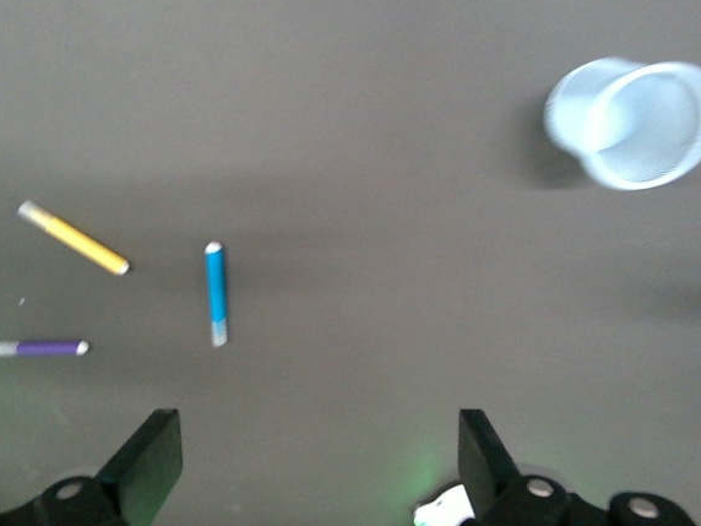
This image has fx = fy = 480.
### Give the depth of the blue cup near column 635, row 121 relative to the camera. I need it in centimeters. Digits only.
42.4

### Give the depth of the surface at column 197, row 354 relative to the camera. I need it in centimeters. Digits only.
59.5

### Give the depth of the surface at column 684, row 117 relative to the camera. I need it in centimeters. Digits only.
37.2

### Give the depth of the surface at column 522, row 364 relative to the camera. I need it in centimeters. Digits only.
55.9

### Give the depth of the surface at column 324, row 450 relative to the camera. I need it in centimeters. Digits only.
64.8

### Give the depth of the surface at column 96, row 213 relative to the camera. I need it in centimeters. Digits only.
52.0

